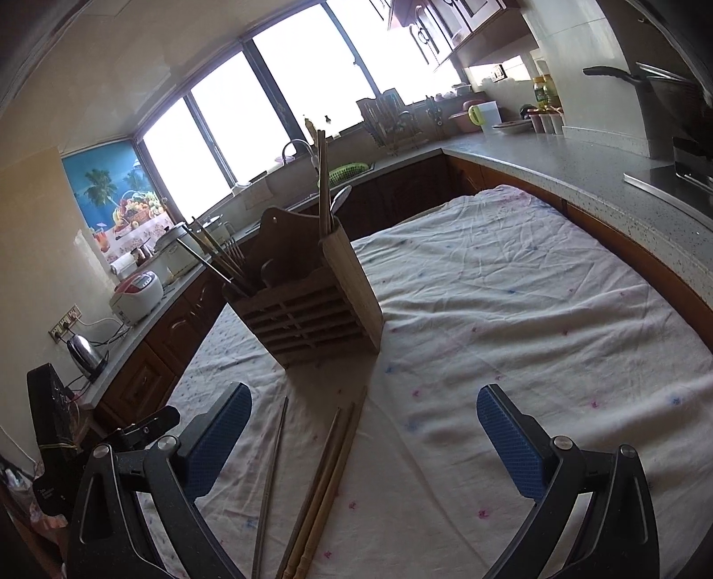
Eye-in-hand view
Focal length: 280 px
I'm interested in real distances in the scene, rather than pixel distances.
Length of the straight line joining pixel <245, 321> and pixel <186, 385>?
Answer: 26.9 cm
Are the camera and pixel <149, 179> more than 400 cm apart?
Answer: no
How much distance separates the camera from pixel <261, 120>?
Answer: 162.3 cm
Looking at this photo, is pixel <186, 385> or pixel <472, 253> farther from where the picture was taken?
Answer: pixel <186, 385>
